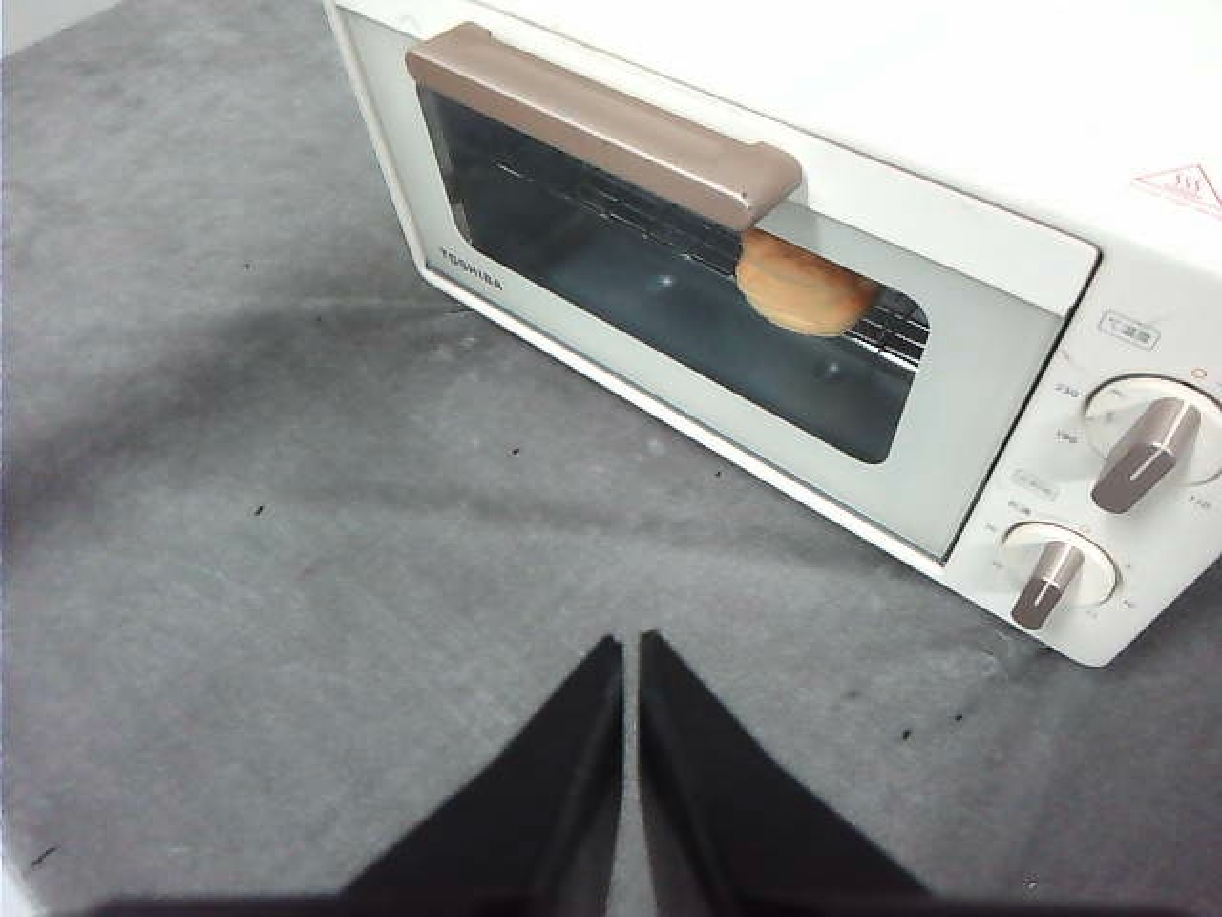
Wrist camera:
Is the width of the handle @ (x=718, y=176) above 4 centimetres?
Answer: no
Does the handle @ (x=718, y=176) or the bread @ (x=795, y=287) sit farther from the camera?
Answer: bread
